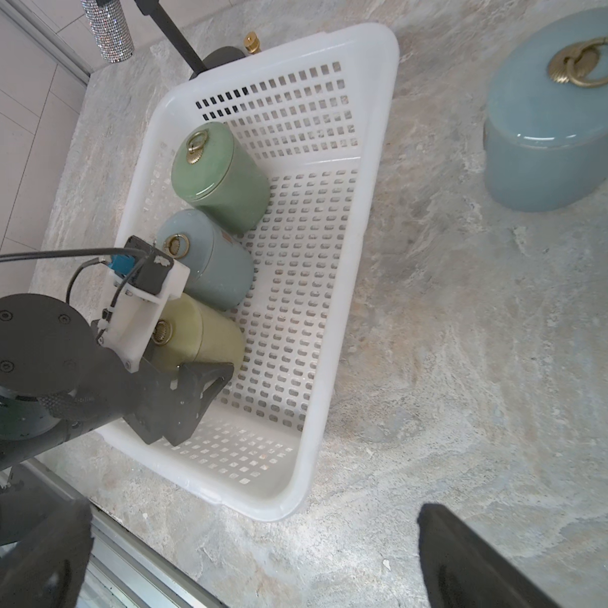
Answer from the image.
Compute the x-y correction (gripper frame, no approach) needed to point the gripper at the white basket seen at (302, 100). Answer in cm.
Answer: 4.3 centimeters to the right / 11.7 centimeters up
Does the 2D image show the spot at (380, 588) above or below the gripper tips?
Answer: below
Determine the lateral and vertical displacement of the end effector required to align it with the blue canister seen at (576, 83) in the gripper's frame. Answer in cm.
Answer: 17.9 centimeters to the right / 11.3 centimeters up
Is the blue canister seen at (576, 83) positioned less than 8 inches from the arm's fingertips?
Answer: no
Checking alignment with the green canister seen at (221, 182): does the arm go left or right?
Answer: left
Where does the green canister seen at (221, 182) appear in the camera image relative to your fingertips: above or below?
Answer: above
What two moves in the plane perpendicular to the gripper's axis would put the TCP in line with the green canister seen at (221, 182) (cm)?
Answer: 3.5 centimeters to the left / 4.9 centimeters up
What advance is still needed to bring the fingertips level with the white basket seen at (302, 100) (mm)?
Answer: 314 millimeters
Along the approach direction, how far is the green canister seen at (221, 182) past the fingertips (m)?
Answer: 0.294 meters
